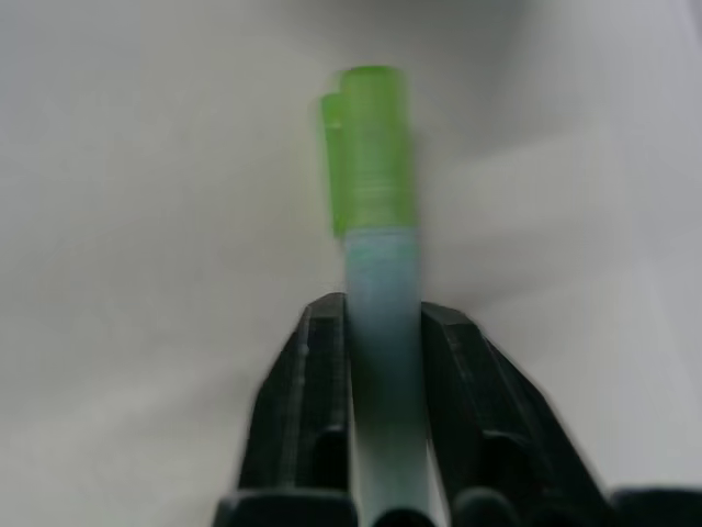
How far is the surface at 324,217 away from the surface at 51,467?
Approximately 85 millimetres.
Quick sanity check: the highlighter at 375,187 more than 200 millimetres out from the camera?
no
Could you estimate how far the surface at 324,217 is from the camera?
Roughly 114 millimetres from the viewpoint.
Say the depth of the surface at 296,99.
I'd say 115 millimetres.
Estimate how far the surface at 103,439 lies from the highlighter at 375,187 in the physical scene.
About 83 millimetres, straight-line.
